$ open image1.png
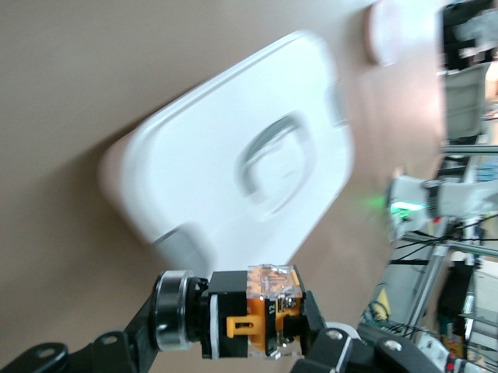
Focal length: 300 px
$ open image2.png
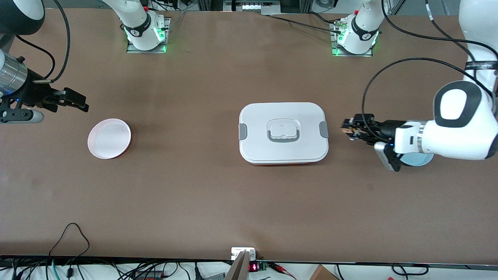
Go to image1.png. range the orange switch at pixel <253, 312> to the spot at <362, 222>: 86.2 centimeters
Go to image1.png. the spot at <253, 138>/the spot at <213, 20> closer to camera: the spot at <253, 138>
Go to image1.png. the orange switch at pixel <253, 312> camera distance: 12.6 centimeters
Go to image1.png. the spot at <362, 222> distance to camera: 91.7 centimeters
